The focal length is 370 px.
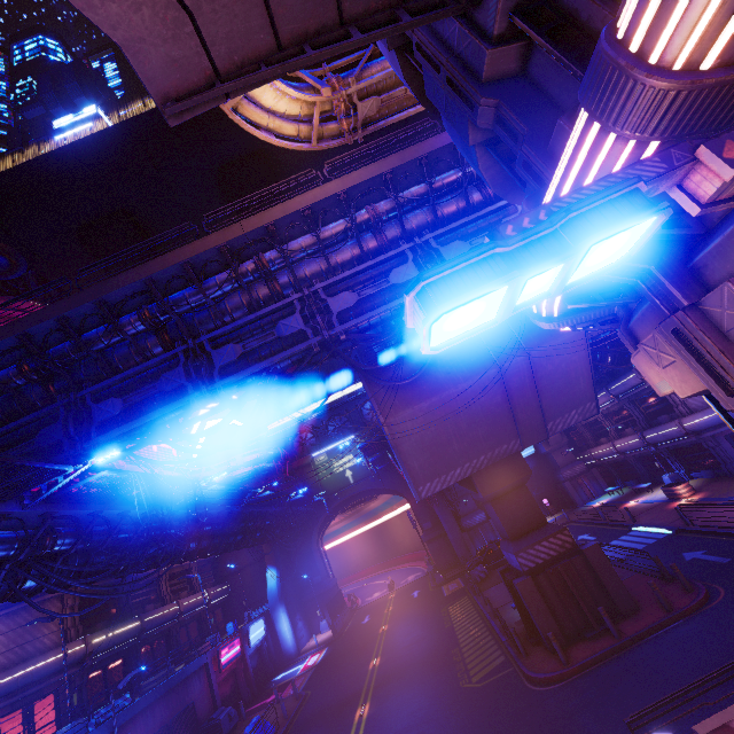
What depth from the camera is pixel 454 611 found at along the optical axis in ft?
86.7

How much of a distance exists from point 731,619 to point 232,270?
21165 millimetres

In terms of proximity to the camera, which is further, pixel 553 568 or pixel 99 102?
pixel 99 102

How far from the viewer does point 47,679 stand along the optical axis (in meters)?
21.8

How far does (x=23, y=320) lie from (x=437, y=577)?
38072 millimetres

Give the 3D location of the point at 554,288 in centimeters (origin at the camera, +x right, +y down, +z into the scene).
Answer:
(57, -24, 111)

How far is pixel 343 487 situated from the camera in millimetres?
45656

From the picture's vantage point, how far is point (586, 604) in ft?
50.1

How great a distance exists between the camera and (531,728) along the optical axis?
1169 cm

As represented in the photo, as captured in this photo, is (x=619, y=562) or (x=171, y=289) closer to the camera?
(x=171, y=289)

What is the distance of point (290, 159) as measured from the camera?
214 feet

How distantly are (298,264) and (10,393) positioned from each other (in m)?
13.0

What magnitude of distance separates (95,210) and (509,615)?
247 feet

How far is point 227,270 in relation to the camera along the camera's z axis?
14.9m

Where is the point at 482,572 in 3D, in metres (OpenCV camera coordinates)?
(9.66, 17.25, 30.75)

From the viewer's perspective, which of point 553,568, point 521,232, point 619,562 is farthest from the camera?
point 619,562

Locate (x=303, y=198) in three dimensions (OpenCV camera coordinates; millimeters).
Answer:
(-2459, -6492, 14180)

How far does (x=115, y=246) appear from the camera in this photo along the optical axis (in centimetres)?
6144

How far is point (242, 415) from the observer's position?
175 ft

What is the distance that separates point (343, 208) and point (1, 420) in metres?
16.4

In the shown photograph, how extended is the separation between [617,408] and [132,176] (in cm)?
7319

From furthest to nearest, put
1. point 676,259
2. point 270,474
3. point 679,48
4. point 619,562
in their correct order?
point 270,474 > point 619,562 > point 676,259 > point 679,48

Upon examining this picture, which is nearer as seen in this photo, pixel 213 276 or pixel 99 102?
pixel 213 276
